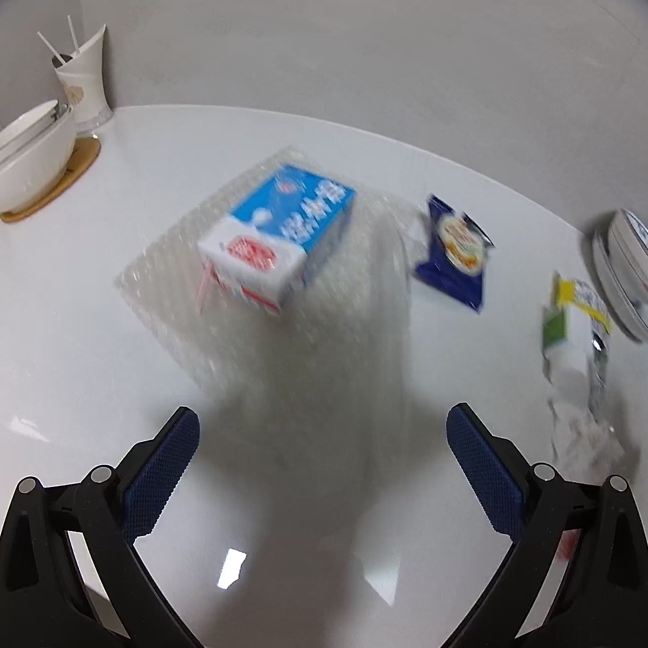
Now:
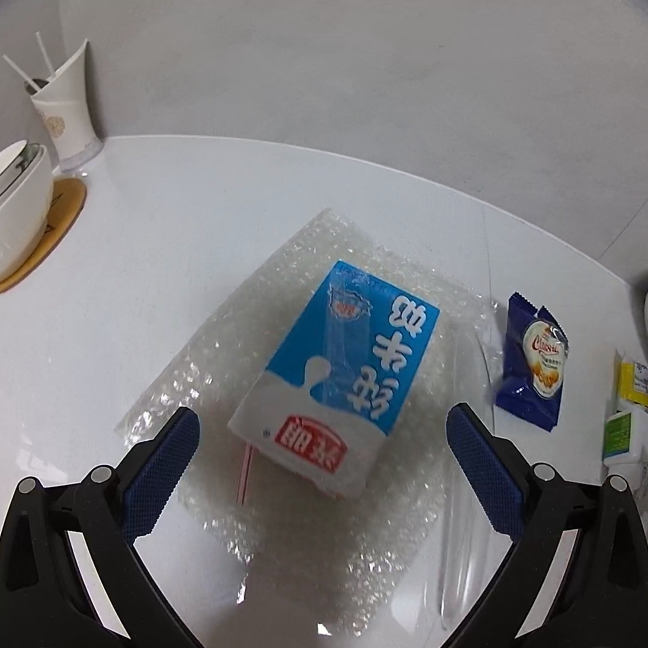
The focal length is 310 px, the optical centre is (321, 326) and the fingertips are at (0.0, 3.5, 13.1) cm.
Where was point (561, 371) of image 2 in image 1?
[481, 259]
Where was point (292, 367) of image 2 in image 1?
[245, 213]
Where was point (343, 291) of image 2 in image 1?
[285, 177]
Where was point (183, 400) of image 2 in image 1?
[168, 260]
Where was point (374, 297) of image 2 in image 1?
[307, 181]
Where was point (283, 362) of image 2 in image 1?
[239, 210]
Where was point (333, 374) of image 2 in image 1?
[272, 218]
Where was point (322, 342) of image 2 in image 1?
[266, 200]
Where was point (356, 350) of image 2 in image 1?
[289, 206]
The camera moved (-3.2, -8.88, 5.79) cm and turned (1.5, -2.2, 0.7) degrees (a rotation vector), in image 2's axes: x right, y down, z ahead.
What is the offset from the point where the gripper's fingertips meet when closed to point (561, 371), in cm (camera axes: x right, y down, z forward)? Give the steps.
Match in image 1: (481, 259)
Lens distortion: too large to triangulate
Depth by eye ≈ 17.7 cm
Right of the camera ≈ 17.8 cm
Down from the camera ≈ 3.4 cm
From the fingertips = (right, down, depth) - fingertips = (17.8, 3.4, 17.7) - (0.0, 3.5, 13.1) = (17.8, -0.1, 4.6) cm
Would closing now pinch that exact spot? no
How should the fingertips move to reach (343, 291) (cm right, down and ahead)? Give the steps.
Match in image 1: (285, 177)
Lens distortion: too large to triangulate
Depth by eye ≈ 16.2 cm
Right of the camera = (x - centre x) * depth / focal length = (343 - 321) * 16.2 / 310 = 1.1 cm
Down from the camera = (y - centre y) * depth / focal length = (291 - 326) * 16.2 / 310 = -1.8 cm
From the fingertips = (right, down, depth) - fingertips = (1.1, -1.8, 16.2) - (0.0, 3.5, 13.1) = (1.1, -5.3, 3.1) cm
Would closing now pinch that exact spot? no
